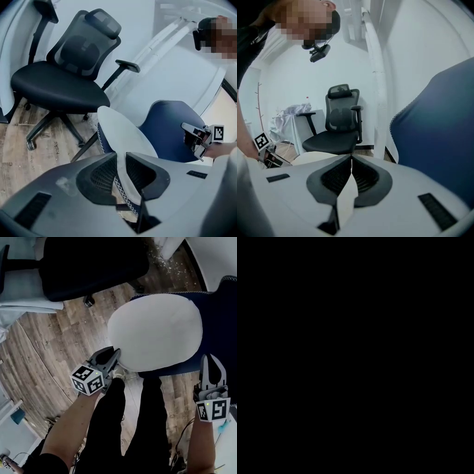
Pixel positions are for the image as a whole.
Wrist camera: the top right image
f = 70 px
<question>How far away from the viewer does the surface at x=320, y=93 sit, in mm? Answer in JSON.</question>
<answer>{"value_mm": 1047}</answer>
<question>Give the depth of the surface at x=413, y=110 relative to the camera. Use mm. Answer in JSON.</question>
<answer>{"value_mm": 194}</answer>
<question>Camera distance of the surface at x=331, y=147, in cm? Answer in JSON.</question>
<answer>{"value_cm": 50.0}</answer>
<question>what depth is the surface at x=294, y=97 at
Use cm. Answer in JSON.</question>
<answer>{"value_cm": 108.7}</answer>
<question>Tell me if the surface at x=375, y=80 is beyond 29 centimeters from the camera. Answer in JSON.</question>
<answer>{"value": true}</answer>
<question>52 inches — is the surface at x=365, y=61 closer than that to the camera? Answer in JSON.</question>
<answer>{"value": true}</answer>
